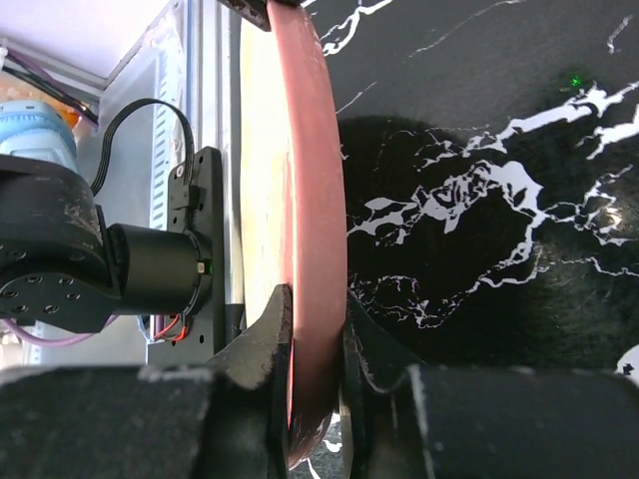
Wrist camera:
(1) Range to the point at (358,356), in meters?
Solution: 0.082 meters.
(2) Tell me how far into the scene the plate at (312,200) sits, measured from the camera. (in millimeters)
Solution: 94 millimeters.
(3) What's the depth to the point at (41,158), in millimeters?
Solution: 459 millimeters.
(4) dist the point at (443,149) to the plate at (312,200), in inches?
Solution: 4.5 inches.
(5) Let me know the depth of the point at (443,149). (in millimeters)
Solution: 185 millimeters.
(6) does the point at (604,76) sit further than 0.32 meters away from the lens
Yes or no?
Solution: No.
